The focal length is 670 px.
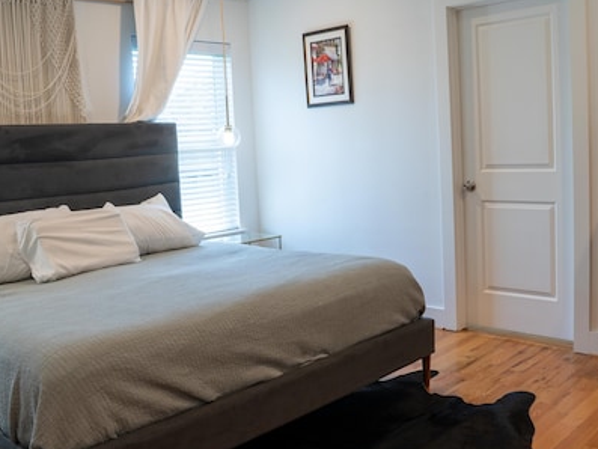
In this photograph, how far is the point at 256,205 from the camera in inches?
207

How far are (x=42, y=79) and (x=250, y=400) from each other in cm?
253

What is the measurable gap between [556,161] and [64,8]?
300 cm

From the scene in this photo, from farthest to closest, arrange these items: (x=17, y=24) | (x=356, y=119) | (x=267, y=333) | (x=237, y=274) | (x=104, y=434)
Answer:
1. (x=356, y=119)
2. (x=17, y=24)
3. (x=237, y=274)
4. (x=267, y=333)
5. (x=104, y=434)

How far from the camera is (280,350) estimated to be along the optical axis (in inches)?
99.0

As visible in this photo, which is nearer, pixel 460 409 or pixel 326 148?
pixel 460 409

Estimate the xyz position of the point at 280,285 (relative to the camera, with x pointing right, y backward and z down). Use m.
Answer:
(-0.07, -2.68, 0.24)

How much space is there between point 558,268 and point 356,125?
1599mm

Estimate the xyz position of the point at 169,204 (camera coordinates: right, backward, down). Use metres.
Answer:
(-0.85, -4.40, -0.13)

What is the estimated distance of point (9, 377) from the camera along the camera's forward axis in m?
2.08

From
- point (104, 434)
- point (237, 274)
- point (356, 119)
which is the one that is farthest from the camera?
point (356, 119)

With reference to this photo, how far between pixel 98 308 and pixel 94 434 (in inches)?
23.3

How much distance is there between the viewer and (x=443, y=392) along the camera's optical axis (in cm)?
320

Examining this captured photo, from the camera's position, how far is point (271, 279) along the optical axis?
278 centimetres

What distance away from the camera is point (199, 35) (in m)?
4.75

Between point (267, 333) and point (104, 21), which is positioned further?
point (104, 21)

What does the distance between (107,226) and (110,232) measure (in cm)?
4

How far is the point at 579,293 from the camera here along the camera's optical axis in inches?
141

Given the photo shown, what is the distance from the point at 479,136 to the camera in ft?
13.1

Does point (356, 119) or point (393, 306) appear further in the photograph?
point (356, 119)

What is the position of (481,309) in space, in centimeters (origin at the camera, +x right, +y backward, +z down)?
(114, -417, 53)

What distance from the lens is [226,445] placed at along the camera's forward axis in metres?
2.32

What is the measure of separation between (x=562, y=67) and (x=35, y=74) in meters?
2.99
